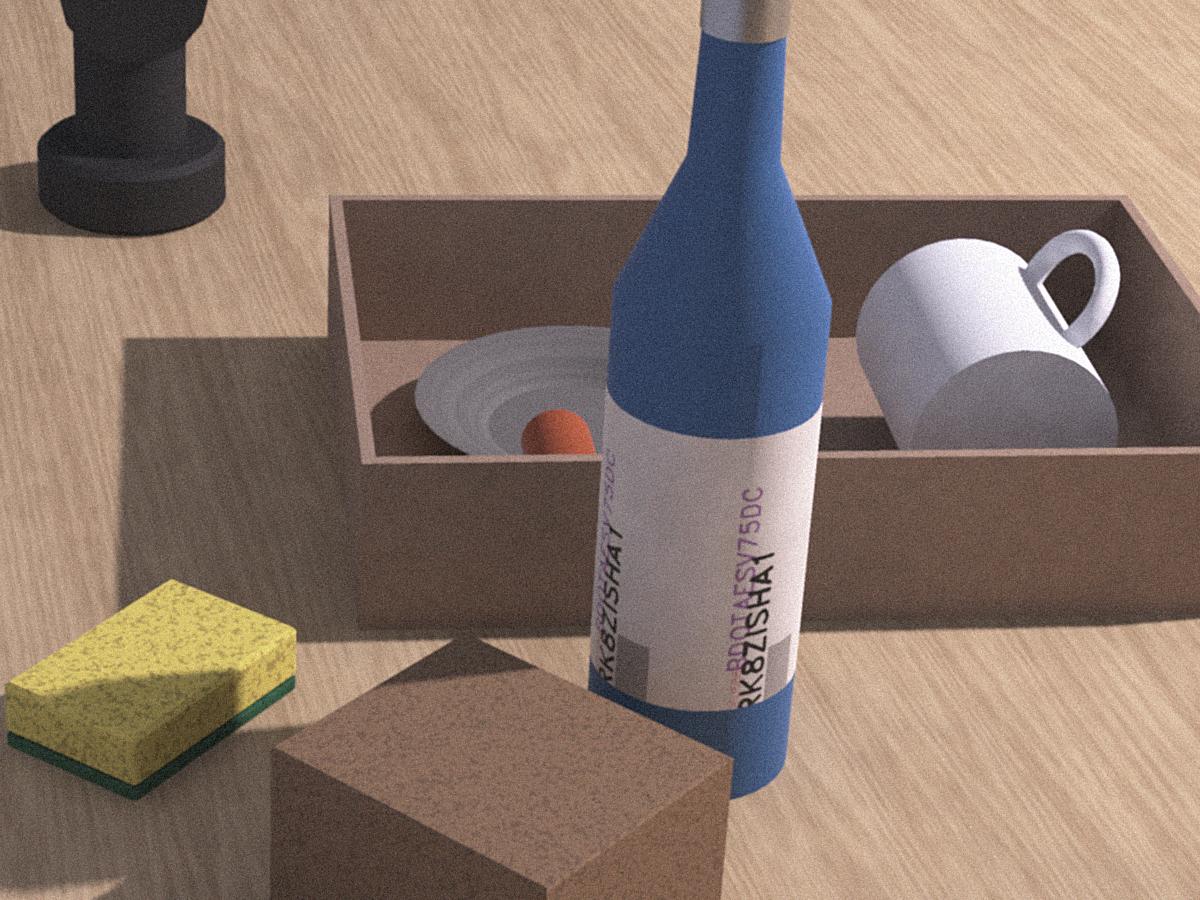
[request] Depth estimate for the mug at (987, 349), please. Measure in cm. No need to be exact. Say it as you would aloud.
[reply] One hundred twenty-three centimetres.
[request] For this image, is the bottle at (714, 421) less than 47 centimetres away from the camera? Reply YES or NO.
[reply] NO.
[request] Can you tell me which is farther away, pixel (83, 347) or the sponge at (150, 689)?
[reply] Pixel (83, 347).
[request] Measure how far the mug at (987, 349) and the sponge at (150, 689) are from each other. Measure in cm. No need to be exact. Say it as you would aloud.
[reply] Thirty-eight centimetres.
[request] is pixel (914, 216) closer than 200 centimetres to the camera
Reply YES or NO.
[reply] YES.
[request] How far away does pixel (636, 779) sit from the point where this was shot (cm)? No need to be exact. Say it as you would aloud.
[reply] Ninety-seven centimetres.
